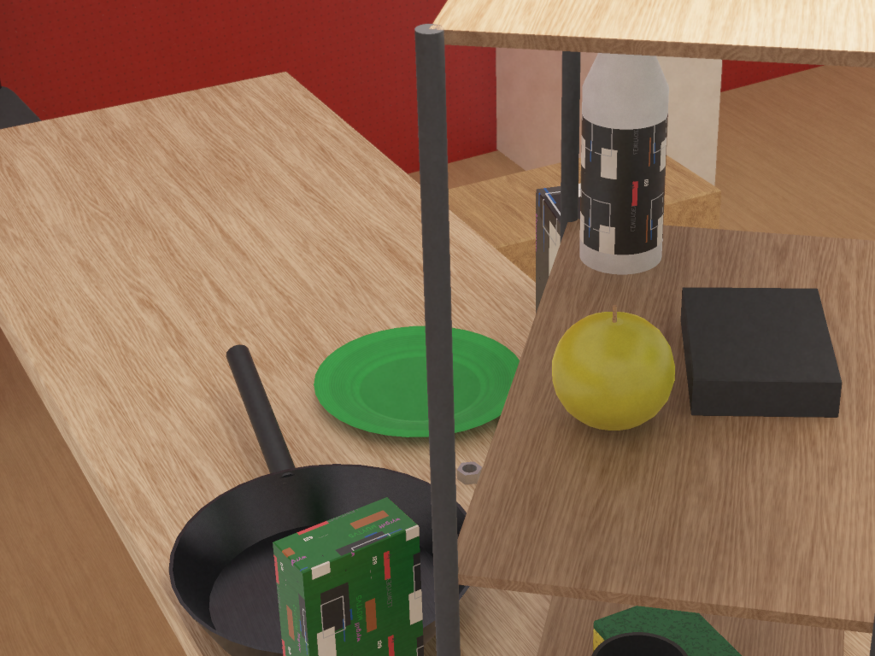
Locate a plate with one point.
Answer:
(396, 381)

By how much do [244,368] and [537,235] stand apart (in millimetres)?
304

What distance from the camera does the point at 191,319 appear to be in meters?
1.737

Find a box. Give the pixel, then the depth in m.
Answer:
(759, 353), 1.018 m

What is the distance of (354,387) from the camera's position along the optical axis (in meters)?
1.605

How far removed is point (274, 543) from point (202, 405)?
49.9 centimetres

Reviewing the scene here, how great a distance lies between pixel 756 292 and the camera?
1.083 meters

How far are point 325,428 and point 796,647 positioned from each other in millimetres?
488

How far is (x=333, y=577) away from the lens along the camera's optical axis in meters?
1.104

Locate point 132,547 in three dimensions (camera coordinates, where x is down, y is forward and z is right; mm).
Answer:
(182, 1426, -253)

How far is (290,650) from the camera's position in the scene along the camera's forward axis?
114.8 cm

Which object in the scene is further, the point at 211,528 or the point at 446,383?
the point at 211,528

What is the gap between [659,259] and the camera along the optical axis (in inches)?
46.18

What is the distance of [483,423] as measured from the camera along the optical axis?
1.531 m

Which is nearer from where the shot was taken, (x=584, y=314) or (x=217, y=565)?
(x=584, y=314)

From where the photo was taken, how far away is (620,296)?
1.135 meters

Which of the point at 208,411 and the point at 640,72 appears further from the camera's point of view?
the point at 208,411

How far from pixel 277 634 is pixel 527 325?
1.685ft

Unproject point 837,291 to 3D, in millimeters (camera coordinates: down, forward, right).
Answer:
(-24, 1133, 264)
